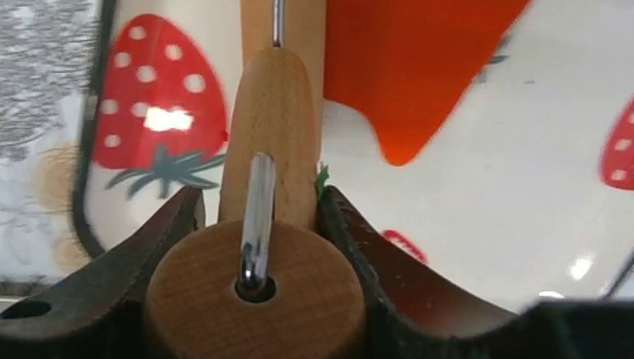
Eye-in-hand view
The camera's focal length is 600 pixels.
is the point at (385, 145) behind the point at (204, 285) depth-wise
yes
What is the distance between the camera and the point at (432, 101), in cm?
25.8 cm
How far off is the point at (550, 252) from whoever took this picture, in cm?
31.7 cm
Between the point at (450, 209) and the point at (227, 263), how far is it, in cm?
21.4 cm
